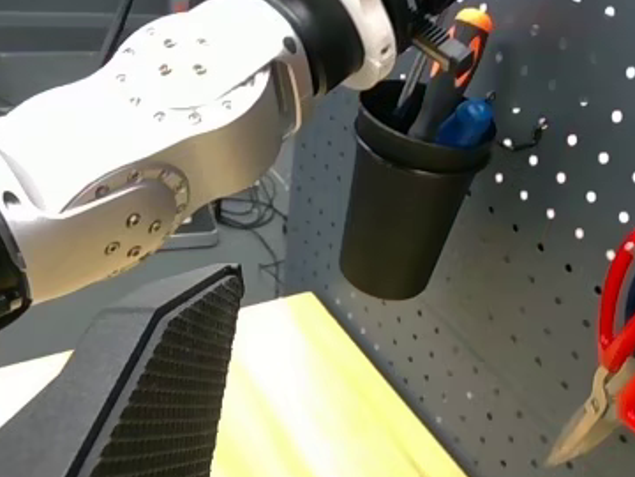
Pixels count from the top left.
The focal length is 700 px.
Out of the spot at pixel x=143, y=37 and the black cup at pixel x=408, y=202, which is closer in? the spot at pixel x=143, y=37
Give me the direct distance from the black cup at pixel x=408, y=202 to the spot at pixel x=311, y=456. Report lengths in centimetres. around 25.7 centimeters
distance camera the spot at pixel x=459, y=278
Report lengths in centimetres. around 48.1 centimeters
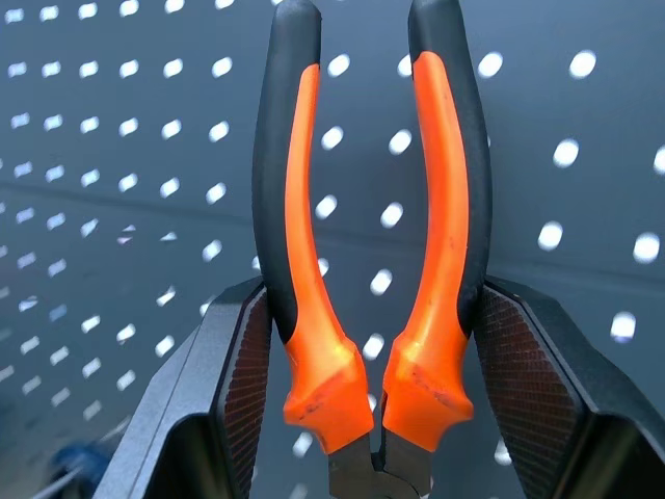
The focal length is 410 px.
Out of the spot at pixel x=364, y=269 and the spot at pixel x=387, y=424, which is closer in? the spot at pixel x=387, y=424
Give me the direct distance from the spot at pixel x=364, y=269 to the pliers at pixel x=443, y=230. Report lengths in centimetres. around 6.4 centimeters
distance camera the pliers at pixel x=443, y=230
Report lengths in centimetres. around 8.4 centimeters
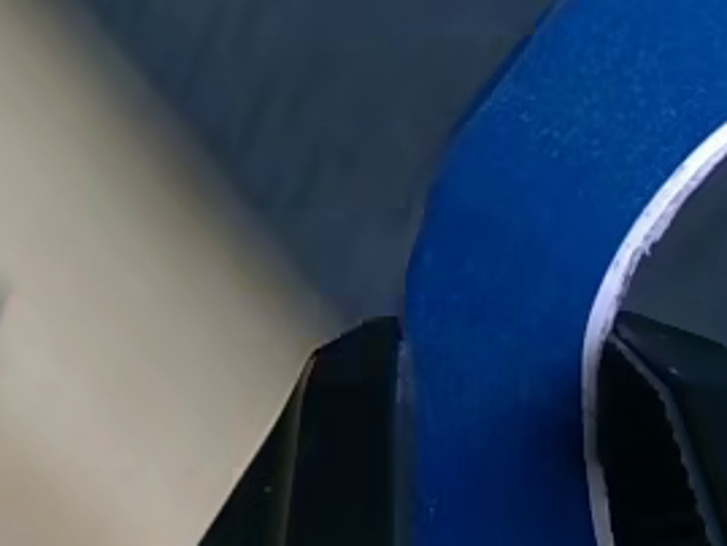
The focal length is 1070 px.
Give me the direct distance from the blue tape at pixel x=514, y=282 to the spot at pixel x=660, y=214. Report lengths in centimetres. around 1.4 centimeters
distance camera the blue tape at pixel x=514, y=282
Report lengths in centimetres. around 9.5 centimeters
